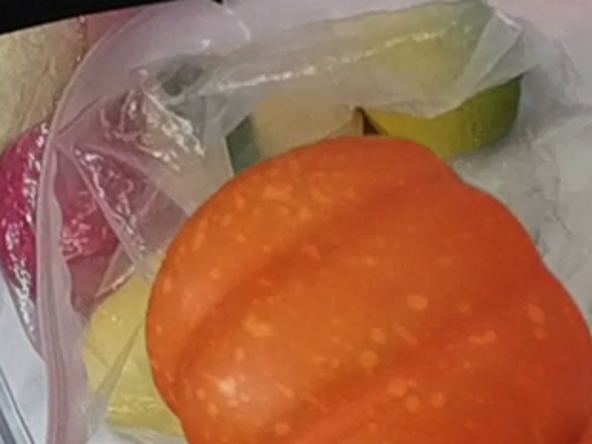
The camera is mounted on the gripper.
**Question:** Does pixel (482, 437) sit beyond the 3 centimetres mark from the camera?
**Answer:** Yes.

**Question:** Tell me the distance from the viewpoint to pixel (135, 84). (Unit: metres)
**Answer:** About 0.143 metres.

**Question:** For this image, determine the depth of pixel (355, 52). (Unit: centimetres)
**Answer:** About 14.3 centimetres.

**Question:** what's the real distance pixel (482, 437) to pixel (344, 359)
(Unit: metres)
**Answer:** About 0.017 metres.

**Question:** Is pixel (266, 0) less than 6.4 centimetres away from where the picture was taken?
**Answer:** No.

